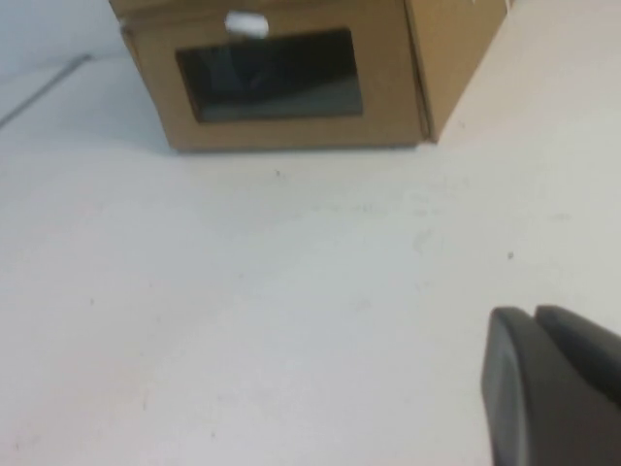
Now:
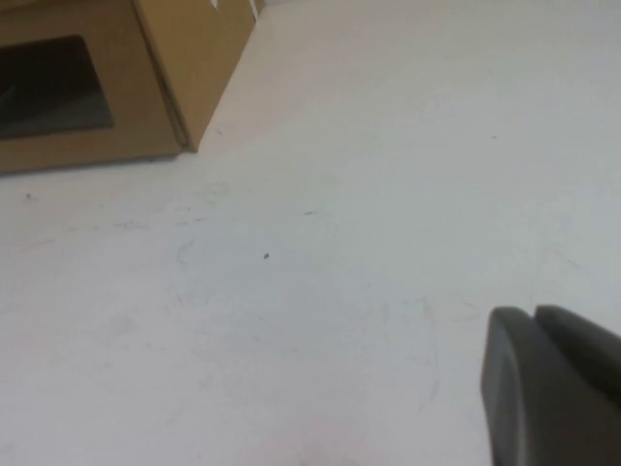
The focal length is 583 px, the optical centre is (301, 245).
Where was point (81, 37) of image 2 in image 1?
[348, 29]
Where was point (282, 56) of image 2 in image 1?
[533, 48]
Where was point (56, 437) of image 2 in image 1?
[305, 393]
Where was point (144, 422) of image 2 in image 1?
[384, 397]
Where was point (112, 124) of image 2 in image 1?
[361, 112]
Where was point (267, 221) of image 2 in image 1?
[512, 221]
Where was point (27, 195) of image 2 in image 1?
[278, 172]
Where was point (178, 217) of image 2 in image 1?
[417, 207]
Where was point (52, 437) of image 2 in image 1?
[302, 392]
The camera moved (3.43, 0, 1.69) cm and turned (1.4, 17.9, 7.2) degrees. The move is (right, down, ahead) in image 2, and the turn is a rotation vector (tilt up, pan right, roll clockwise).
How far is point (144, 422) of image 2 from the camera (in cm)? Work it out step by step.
In image 1: (384, 397)
Lens distortion: small
Without the rotation = (384, 397) rotated by (-1.4, -17.9, -7.2) degrees = (220, 412)
Parallax in x = 220 - 144 = 76 px
Pixels from centre = 220 - 301 = -81 px
Depth = (focal length · move right - pixels from centre · move ahead) / parallax = (583 · 3.43 - (-81) · 1.69) / 76 = (1999.69 - (-136.89)) / 76 = 2136.58 / 76 = 28.1 cm
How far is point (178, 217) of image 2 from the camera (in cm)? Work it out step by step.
In image 1: (417, 207)
Lens distortion: small
Without the rotation = (417, 207) rotated by (-1.4, -17.9, -7.2) degrees = (229, 219)
Parallax in x = 229 - 178 = 51 px
Pixels from centre = 229 - 301 = -72 px
Depth = (focal length · move right - pixels from centre · move ahead) / parallax = (583 · 3.43 - (-72) · 1.69) / 51 = (1999.69 - (-121.68)) / 51 = 2121.37 / 51 = 41.6 cm
